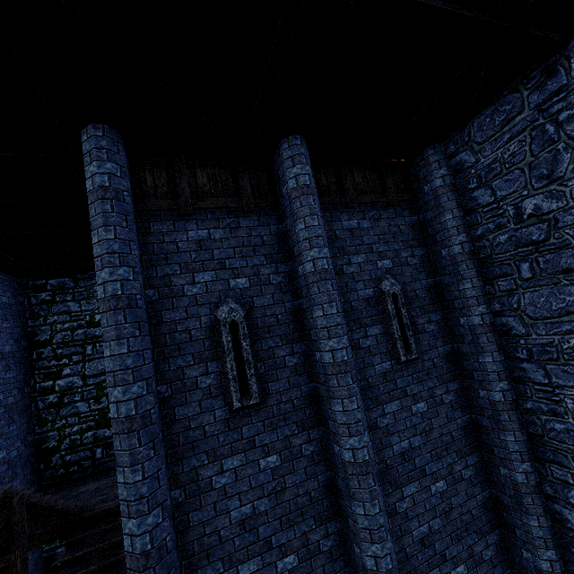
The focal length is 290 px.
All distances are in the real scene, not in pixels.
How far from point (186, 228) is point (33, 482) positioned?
10211mm

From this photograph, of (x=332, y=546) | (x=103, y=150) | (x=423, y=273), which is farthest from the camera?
(x=423, y=273)

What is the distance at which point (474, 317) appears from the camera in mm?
5809

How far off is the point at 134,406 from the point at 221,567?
2871 mm

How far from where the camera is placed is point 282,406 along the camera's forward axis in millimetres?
4914

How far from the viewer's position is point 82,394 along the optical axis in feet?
32.6

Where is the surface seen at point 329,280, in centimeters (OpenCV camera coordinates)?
(70, -11, 472)

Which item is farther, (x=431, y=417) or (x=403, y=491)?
(x=431, y=417)

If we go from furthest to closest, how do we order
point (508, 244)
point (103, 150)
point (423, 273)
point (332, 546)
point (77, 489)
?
1. point (77, 489)
2. point (423, 273)
3. point (508, 244)
4. point (332, 546)
5. point (103, 150)

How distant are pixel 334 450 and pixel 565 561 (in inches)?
189

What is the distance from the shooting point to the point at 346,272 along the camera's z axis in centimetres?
582

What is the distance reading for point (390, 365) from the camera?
5.75 meters

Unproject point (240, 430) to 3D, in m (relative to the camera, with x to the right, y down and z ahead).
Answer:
(-0.74, 2.32, 4.62)

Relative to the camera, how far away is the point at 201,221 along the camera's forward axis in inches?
199

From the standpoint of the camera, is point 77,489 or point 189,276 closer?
point 189,276

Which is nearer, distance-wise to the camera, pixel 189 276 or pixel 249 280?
pixel 189 276

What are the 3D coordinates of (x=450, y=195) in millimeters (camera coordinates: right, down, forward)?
(3466, -1947, 6078)

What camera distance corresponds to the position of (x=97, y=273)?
12.4ft

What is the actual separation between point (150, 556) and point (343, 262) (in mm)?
5173

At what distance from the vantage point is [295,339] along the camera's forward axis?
17.1 feet

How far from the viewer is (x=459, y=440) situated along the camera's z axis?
5.95 meters

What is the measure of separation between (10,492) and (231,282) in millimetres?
5118

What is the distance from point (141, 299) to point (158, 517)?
106 inches
